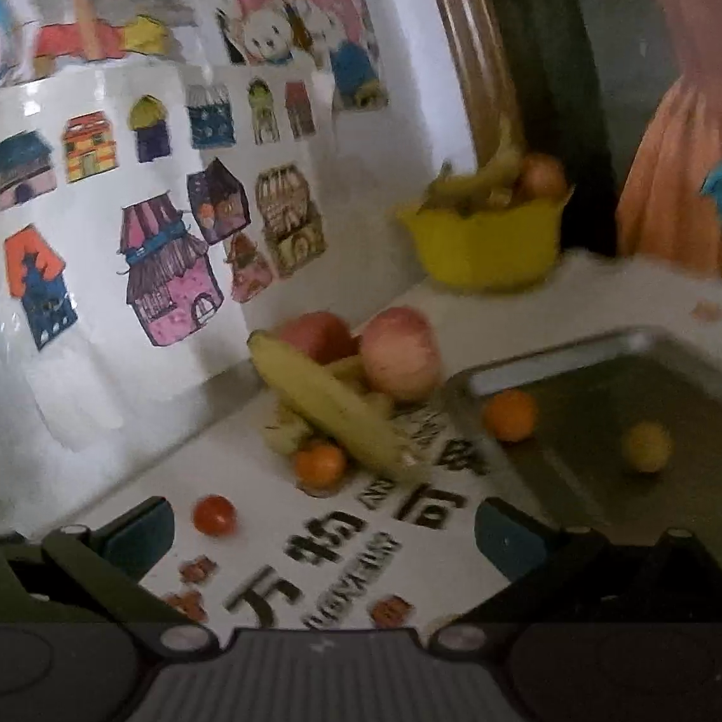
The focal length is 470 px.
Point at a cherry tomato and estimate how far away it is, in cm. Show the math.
Location: (213, 514)
Opposite edges: (214, 494), (214, 538)
Span in the image = 538 - 494 = 44 px
Physical span ~ 2.6 cm
Distance = focal length * physical span / span in the image = 470 * 2.6 / 44 = 27.8 cm
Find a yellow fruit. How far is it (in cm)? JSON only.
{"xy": [646, 447], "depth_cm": 21.2}
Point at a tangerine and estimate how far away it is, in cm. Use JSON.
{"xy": [511, 415], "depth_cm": 27.0}
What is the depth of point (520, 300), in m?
0.473
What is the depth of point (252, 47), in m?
0.361
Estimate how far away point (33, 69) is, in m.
0.225
